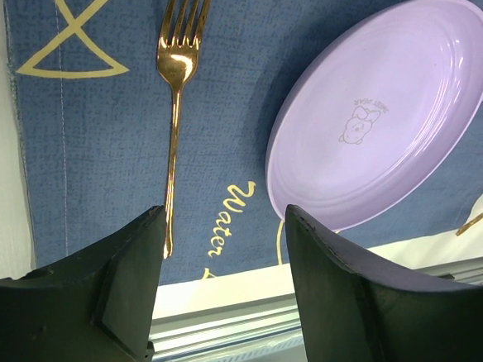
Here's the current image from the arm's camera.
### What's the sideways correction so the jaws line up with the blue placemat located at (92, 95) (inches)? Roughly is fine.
Maybe 3 in to the left.

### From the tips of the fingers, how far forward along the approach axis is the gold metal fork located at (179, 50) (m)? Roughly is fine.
Looks like 0.08 m.

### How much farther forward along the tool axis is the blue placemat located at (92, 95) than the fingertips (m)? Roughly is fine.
Approx. 0.06 m.

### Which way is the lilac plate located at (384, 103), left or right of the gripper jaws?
That's right.

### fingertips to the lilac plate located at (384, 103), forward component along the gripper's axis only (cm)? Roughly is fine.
About 13 cm.

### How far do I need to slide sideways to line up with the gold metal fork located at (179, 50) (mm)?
Looks like 25 mm to the left.

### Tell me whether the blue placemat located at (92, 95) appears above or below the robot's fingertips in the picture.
In the picture, the blue placemat located at (92, 95) is above the robot's fingertips.

